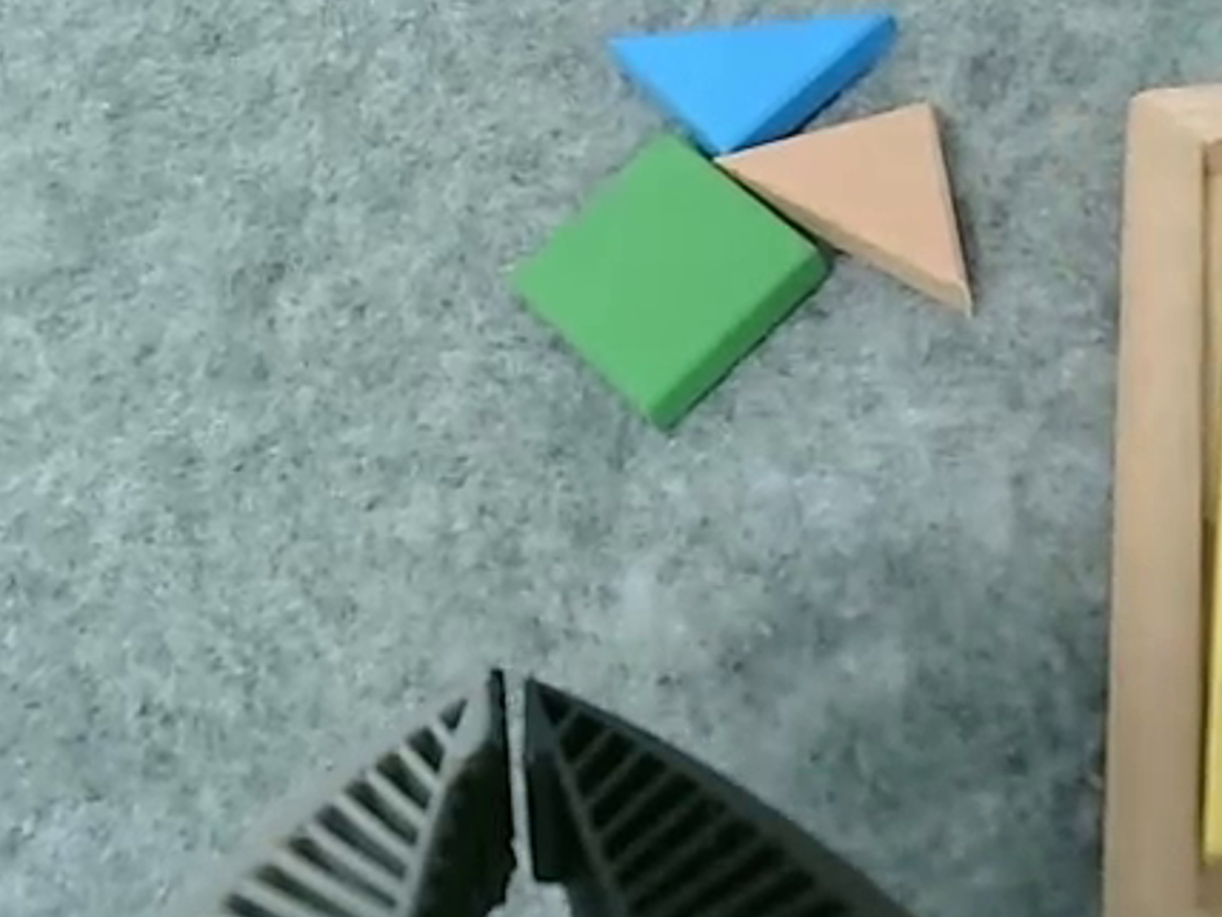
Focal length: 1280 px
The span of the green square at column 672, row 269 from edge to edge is 4 cm.
